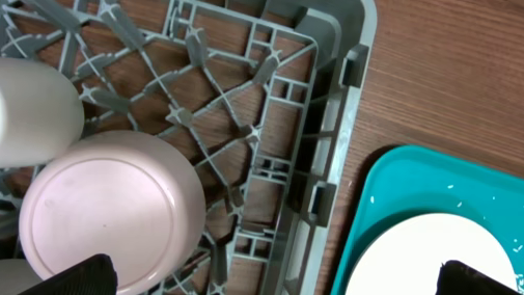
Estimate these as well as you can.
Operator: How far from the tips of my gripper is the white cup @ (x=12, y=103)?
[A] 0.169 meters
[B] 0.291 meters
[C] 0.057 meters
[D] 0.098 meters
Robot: A
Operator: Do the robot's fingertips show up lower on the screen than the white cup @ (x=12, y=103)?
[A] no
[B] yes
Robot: B
